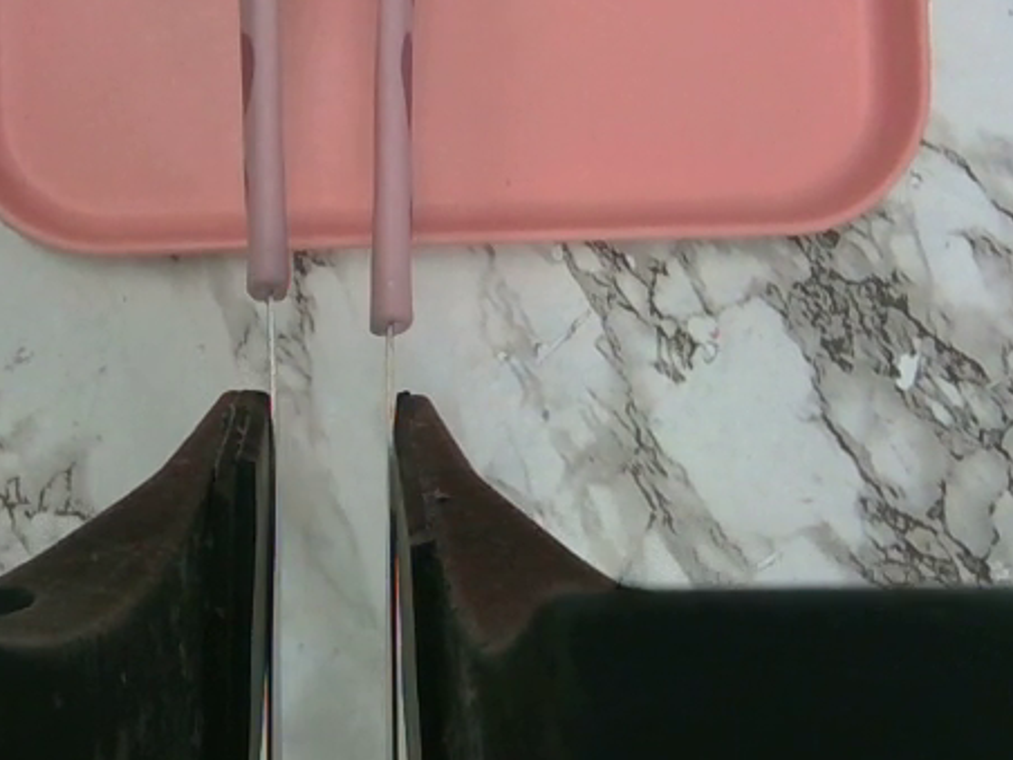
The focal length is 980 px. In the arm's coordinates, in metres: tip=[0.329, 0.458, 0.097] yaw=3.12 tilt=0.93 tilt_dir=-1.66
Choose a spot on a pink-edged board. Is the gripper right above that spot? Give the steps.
Pink-edged board: at (675, 36)
Where the gripper would land: (318, 388)
Gap right in the picture ≈ 0.083 m
Gap up in the picture ≈ 0.082 m
Picture right, in the arm's axes = (cos(yaw), sin(yaw)) = (cos(3.12), sin(3.12)) = (-1.000, 0.022)
Picture up, in the arm's axes = (-sin(yaw), cos(yaw)) = (-0.022, -1.000)
Move = gap right × picture right + gap up × picture up = 0.083 × (-1.000, 0.022) + 0.082 × (-0.022, -1.000) = (-0.085, -0.080) m
New position = tip + move = (0.329, 0.458) + (-0.085, -0.080) = (0.244, 0.378) m
Length of the move = √((-0.085)² + (-0.080)²) = 0.117 m
Lined up (within 0.02 m)? 0.117 ≥ 0.02, so no
